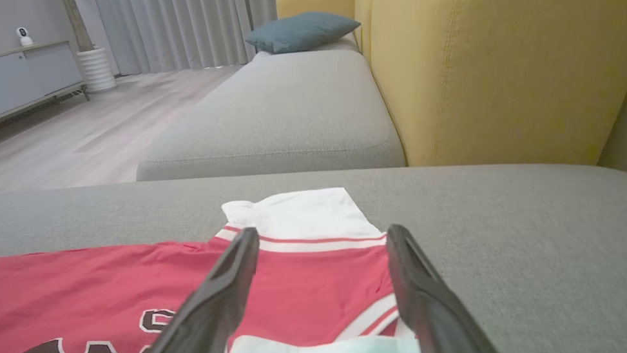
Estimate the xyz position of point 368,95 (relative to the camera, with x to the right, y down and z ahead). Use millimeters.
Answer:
(145, -213, 867)

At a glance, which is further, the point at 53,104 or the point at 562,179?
the point at 53,104

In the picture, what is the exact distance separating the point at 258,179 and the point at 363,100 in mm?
461

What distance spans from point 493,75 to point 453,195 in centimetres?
22.9

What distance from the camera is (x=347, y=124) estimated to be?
668mm

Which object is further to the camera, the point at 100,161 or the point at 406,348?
the point at 100,161

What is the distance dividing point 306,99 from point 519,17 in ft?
1.57

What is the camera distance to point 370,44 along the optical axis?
1449 mm

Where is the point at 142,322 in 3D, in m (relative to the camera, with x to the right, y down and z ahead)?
(-0.124, 0.105, 0.219)

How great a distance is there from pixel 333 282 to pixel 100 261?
0.22 m

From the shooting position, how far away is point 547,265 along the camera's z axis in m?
0.25

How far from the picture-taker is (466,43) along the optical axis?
0.47 m

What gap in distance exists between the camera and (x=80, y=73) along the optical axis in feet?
9.26

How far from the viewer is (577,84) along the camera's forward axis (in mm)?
466

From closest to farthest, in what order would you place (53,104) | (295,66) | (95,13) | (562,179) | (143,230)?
(143,230) → (562,179) → (295,66) → (53,104) → (95,13)

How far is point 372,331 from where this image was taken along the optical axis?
0.20 meters

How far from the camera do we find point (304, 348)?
0.19 metres

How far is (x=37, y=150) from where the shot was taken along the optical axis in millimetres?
1851

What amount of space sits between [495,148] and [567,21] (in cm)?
19.1

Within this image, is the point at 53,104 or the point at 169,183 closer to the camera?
the point at 169,183

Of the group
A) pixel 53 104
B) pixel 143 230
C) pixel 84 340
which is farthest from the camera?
pixel 53 104

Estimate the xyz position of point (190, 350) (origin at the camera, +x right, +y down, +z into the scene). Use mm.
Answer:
(-26, 36, 63)

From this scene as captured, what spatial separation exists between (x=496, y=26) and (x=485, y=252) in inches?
13.33
